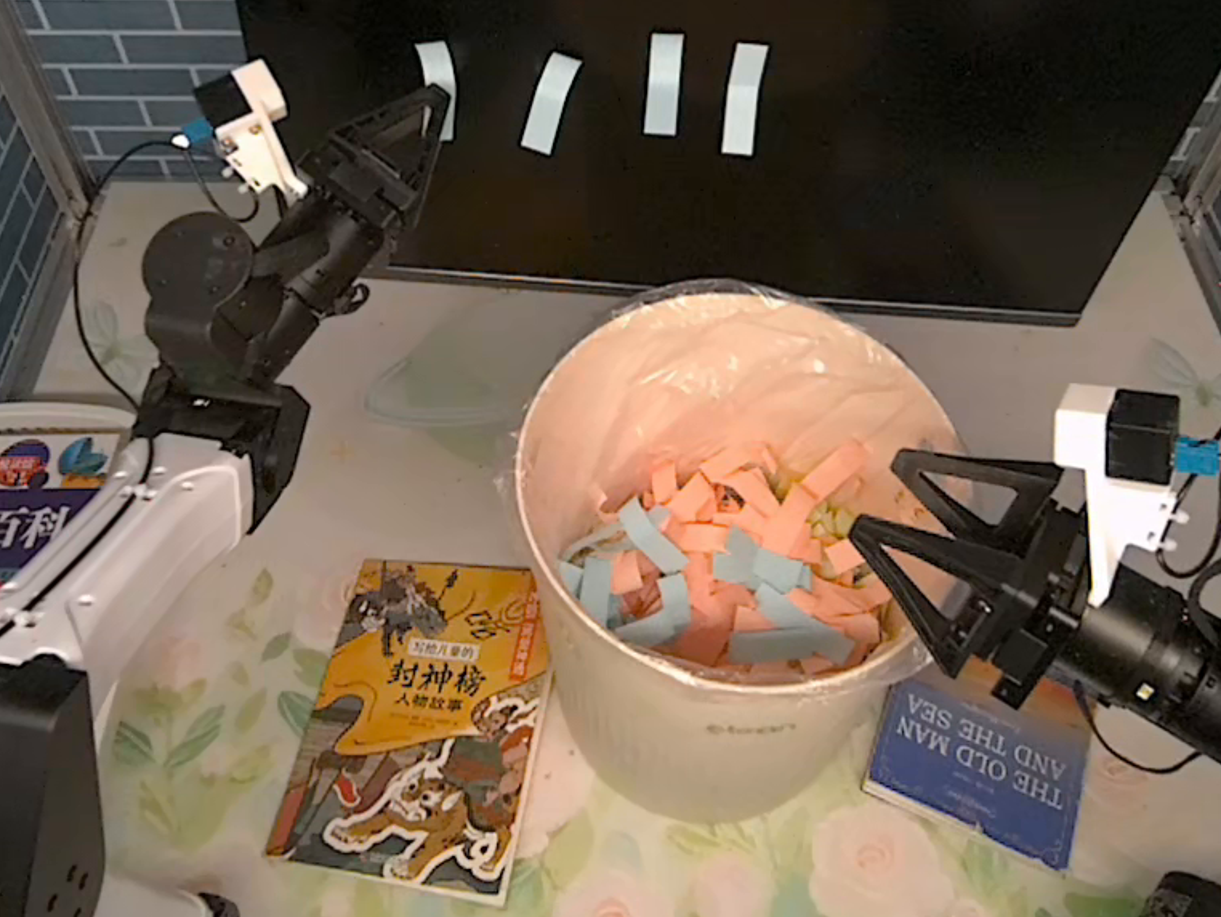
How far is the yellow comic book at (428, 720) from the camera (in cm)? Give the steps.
Edge pixels: (319, 697), (536, 742)
Physical span ≈ 16.9 cm
Span in pixels = √((536 − 319)² + (742 − 697)²) = 222 px
Focal length ≈ 1180 px
Depth = focal length × physical span / span in pixels = 1180 × 16.9 / 222 = 89.8 cm
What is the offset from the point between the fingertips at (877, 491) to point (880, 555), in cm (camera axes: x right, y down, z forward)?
-0.6, 2.5, -3.1
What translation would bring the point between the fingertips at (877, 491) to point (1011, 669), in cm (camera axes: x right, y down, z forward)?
4.6, 6.9, -5.8
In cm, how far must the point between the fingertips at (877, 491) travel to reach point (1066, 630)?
11.1
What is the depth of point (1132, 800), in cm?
84.4
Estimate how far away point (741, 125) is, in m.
0.759
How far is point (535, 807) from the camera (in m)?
0.838
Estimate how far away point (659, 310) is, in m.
0.750
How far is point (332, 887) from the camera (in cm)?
80.3
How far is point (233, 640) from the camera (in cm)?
91.6
